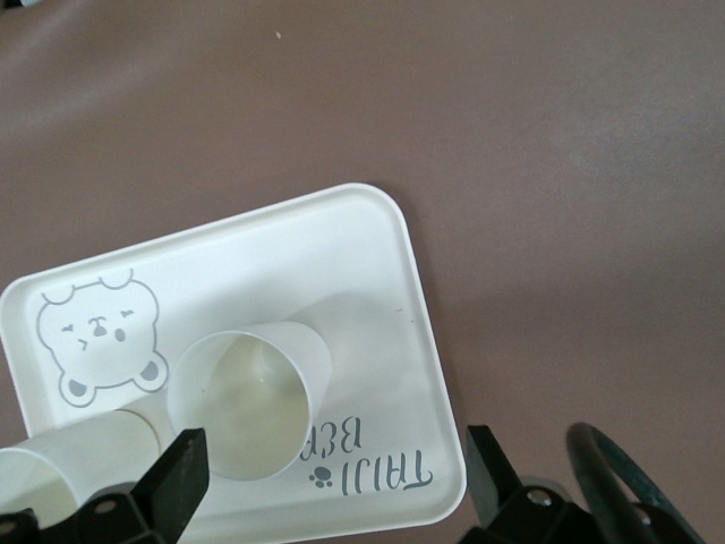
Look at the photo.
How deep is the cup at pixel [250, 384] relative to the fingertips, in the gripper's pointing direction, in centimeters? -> 11 cm
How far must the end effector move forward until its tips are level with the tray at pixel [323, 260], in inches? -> 5 in
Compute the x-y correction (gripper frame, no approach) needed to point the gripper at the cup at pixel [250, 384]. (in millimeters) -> left 61 mm and down 24 mm
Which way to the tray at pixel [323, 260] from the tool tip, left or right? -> left
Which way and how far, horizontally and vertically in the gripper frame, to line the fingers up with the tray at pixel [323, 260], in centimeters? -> left 1 cm and up 5 cm
